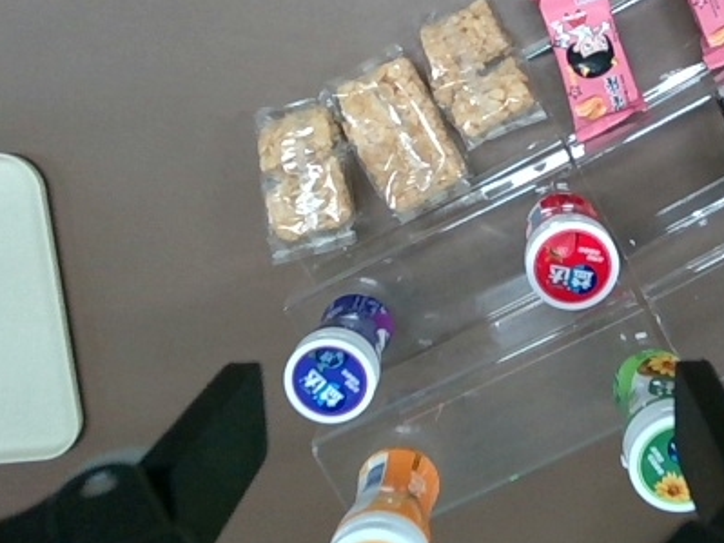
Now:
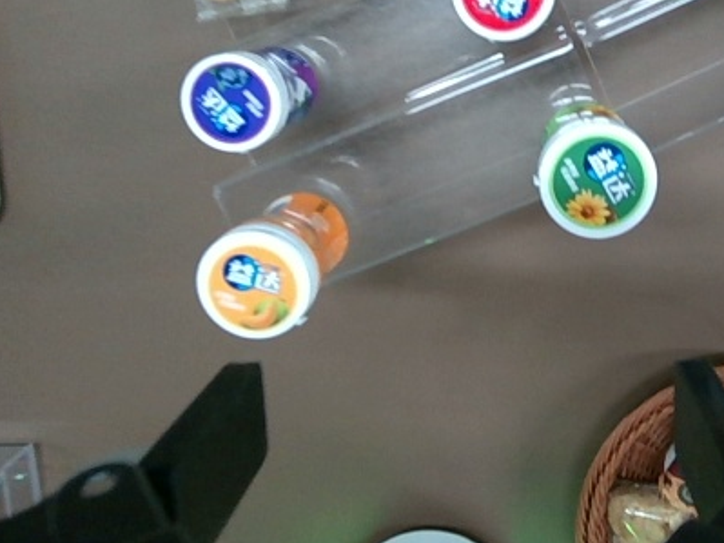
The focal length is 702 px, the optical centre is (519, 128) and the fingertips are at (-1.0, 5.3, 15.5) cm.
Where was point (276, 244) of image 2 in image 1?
[394, 538]
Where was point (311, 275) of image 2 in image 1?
out of view
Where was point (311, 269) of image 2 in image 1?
out of view
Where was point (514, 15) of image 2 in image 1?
[584, 287]
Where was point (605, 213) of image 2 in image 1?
[688, 490]
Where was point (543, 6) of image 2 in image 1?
[610, 277]
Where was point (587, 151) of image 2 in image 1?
[670, 440]
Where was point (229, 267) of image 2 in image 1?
out of view
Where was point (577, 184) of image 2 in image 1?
[663, 467]
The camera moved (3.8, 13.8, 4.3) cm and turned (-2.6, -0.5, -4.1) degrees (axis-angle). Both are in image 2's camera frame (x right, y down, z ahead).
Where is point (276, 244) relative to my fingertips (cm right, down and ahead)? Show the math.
Match in image 1: (394, 538)
Lens distortion: small
Without the rotation = (394, 538) rotated by (2.6, 0.5, 4.1) degrees = (376, 486)
Shift in y = 486 − 244 = 242 px
Pixels from centre = 486 − 128 = 358 px
Depth = (focal length × move down − pixels from centre × move ahead) ÷ shift = (702 × 13.8 − 358 × 4.3) ÷ 242 = (9687.6 − 1539.4) ÷ 242 = 8148.2 ÷ 242 = 33.7 cm
Right of the camera = (x − centre x) × depth ÷ focal length = (276 − 519) × 33.7 ÷ 702 = -11.7 cm
Down from the camera = (y − centre y) × depth ÷ focal length = (244 − 128) × 33.7 ÷ 702 = 5.6 cm
From the fingertips = (right, down, depth) − fingertips = (-11.7, 5.6, 33.7) − (-1.0, 5.3, 15.5) = (-10.7, 0.3, 18.2) cm
Between the fingers? no
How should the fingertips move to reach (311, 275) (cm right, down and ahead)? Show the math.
Match in image 1: out of view, so can't triangulate
Estimated depth ≈ 33.7 cm
Right of the camera = (x − centre x) × depth ÷ focal length = (311 − 519) × 33.7 ÷ 702 = -10.0 cm
Down from the camera = (y − centre y) × depth ÷ focal length = (275 − 128) × 33.7 ÷ 702 = 7.1 cm
From the fingertips = (right, down, depth) − fingertips = (-10.0, 7.1, 33.7) − (-1.0, 5.3, 15.5) = (-9.0, 1.8, 18.2) cm
Between the fingers? no
